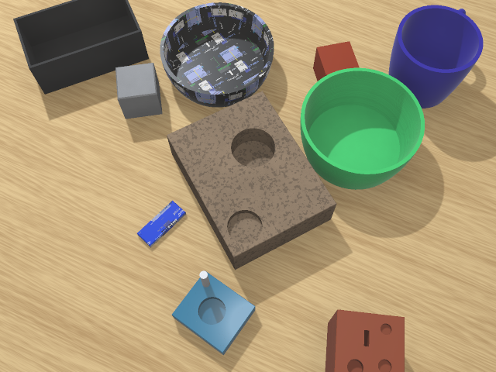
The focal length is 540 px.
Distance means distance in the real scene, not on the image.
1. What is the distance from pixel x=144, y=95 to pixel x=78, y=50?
4 inches.
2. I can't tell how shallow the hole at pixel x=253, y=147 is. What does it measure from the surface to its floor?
1 inch.
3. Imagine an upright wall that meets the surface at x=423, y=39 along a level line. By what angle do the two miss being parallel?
7 degrees.
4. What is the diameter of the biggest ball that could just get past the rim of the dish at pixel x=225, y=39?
5 inches.
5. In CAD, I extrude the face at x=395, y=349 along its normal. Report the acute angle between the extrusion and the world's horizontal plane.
90 degrees.
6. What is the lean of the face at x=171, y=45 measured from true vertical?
12 degrees.
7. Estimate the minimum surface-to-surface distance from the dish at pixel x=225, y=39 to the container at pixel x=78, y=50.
1 inch.
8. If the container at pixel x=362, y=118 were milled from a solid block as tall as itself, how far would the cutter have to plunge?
2 inches.
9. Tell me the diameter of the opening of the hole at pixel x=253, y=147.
2 inches.
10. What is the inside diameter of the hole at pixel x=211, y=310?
1 inch.
